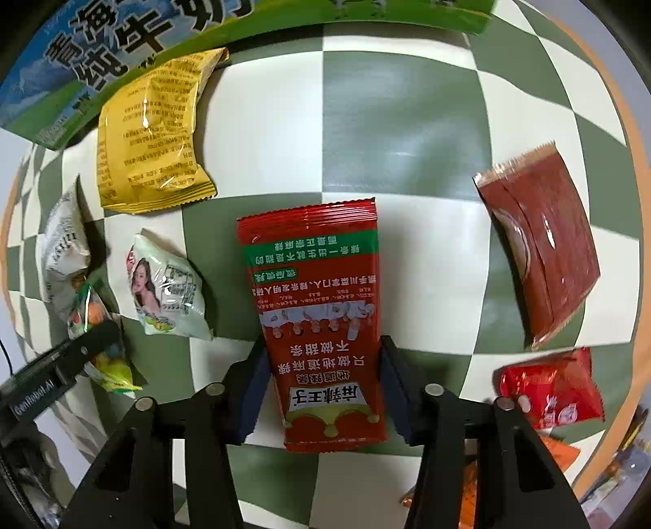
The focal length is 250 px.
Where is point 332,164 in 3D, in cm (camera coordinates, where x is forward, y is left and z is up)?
(10.0, -0.4, 4.7)

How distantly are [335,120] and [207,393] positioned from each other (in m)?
0.120

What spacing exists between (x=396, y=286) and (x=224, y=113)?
12.0 cm

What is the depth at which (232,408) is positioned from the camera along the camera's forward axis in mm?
70

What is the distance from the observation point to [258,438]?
137 mm

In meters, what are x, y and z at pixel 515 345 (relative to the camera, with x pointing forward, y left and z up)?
(0.100, -0.101, -0.037)

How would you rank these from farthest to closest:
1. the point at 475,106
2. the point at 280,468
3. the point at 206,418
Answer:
the point at 280,468, the point at 475,106, the point at 206,418

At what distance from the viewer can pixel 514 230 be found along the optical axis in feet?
0.278

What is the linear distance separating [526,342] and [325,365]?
109 millimetres

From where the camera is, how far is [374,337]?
0.100m

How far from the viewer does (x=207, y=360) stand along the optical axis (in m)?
0.131

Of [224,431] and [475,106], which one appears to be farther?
[475,106]

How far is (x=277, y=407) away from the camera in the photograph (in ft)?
0.427

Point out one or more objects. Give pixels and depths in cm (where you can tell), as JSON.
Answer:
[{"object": "dark red-brown packet", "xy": [541, 252]}, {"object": "red spicy-strip packet", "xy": [317, 293], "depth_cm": 9.5}, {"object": "blue-green milk carton box", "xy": [81, 53]}, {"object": "bright red packet", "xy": [553, 391]}, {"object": "checkered cloth", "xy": [399, 122], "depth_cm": 9.2}, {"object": "yellow packet", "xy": [151, 138], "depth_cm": 8.8}]

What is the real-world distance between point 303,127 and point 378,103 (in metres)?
0.036

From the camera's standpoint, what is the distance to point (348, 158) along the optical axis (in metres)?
0.099

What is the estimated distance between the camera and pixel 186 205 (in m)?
0.115

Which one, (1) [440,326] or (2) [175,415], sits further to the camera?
(1) [440,326]
